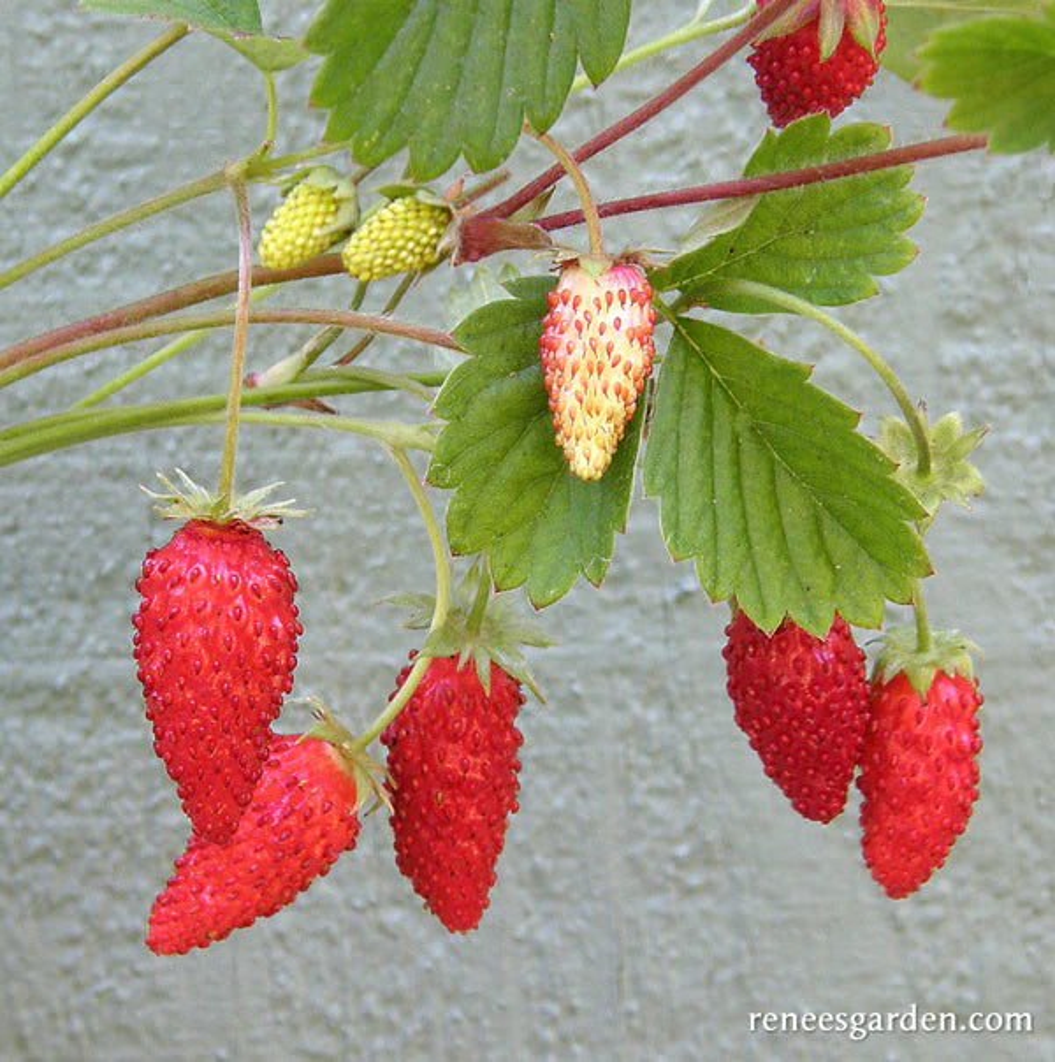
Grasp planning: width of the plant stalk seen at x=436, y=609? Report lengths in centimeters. 0.1
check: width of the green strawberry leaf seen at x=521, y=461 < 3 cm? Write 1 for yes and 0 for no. 1
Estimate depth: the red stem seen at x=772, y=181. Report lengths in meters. 0.153
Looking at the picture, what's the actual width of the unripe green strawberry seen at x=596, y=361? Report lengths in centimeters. 0.8
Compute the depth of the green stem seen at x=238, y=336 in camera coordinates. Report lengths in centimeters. 15.4
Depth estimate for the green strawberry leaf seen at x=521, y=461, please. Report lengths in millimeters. 160
